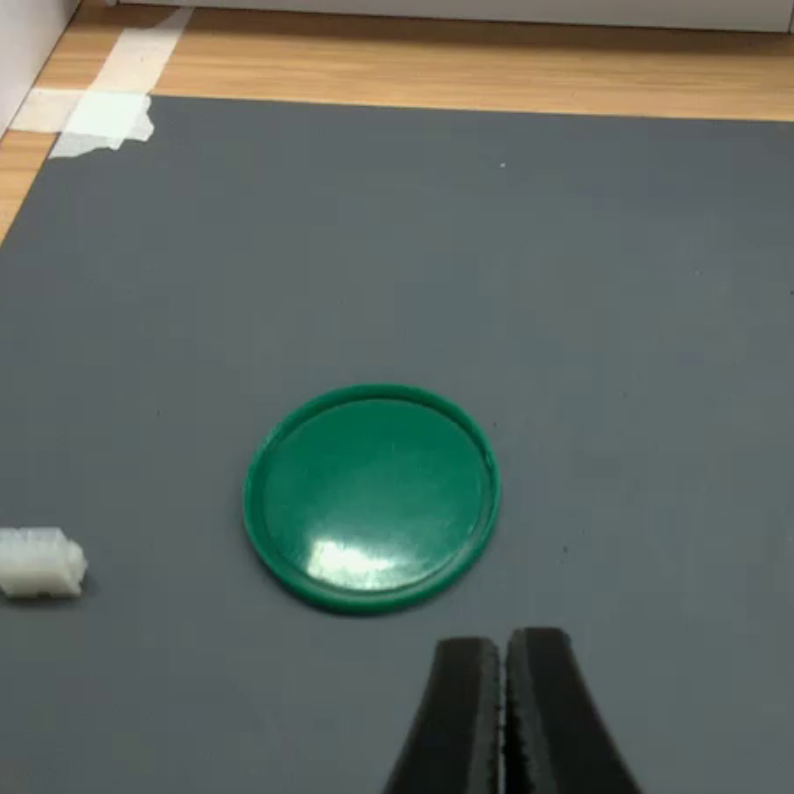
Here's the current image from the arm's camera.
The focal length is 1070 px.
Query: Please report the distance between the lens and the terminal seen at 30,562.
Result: 0.333m.
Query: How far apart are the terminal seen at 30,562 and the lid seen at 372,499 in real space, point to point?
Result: 0.108m.
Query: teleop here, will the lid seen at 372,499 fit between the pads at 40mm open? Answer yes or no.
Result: No.
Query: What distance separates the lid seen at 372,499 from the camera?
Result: 0.358m.
